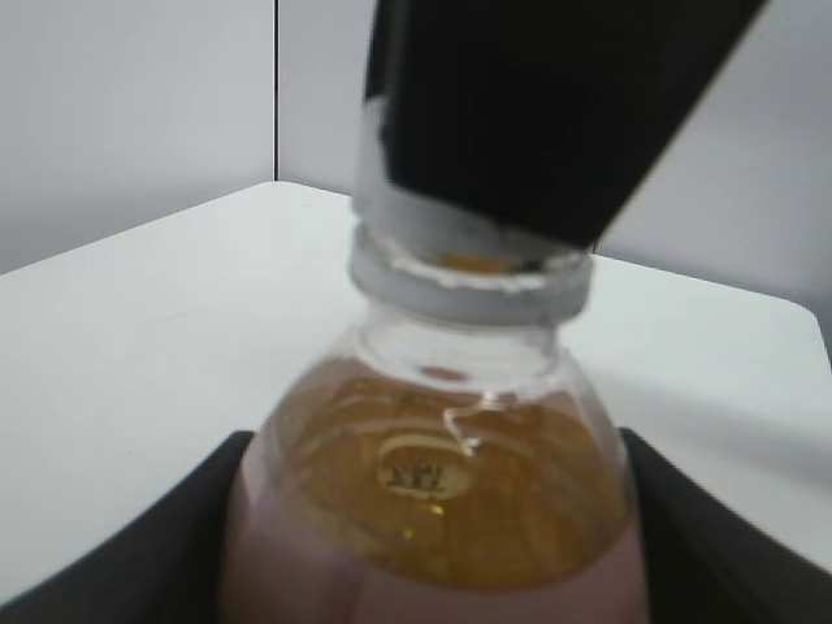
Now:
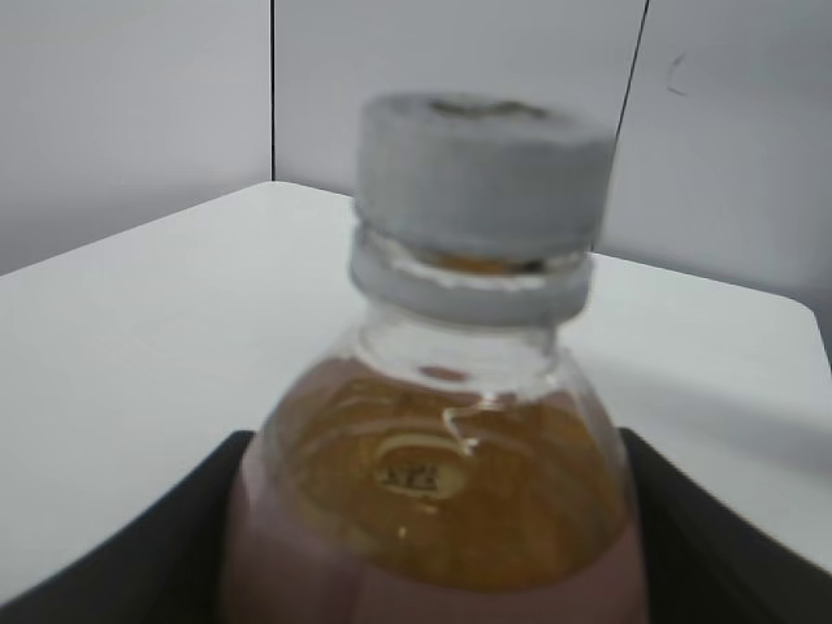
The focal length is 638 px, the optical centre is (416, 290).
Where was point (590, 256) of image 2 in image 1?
[592, 257]
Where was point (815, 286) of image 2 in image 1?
[816, 290]
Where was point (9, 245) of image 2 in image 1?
[9, 243]
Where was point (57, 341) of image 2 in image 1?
[56, 340]
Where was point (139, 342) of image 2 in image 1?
[138, 342]
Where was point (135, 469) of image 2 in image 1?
[133, 470]
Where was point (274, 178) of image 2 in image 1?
[277, 178]
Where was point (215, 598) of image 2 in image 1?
on the gripper
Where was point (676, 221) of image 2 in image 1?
[678, 225]
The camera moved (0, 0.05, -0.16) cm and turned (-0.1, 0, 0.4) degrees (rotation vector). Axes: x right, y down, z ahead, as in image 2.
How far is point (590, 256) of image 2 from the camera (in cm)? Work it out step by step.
Match in image 1: (592, 257)
Lens distortion: small
With the camera's turn undone = (592, 257) rotated by (0.1, 0, -0.4) degrees = (592, 255)
Disparity in x = 592 - 590 = 2 px, too small to triangulate
Depth ≈ 58.9 cm
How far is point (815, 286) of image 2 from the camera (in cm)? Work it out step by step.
Match in image 1: (816, 290)
Lens distortion: small
With the camera's turn undone = (816, 290) rotated by (0.1, 0, -0.4) degrees = (816, 286)
Disparity in x = 816 - 815 = 1 px, too small to triangulate
Depth ≈ 55.2 cm
